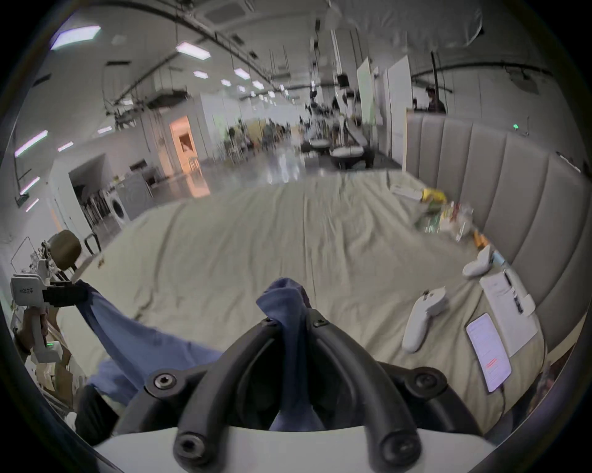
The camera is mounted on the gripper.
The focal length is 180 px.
Of the two, point (246, 175) and point (374, 313), which is closest to the camera? -> point (374, 313)
What's farther from the viewpoint: point (388, 169) or point (243, 258)? -> point (388, 169)
I need to know which is nearer the camera, point (336, 272) or point (337, 159). -> point (336, 272)
Tell me the distance between the camera and point (265, 89). -> 5.23 m
Tell me the distance between point (336, 272) and point (388, 169). -> 2.70 m
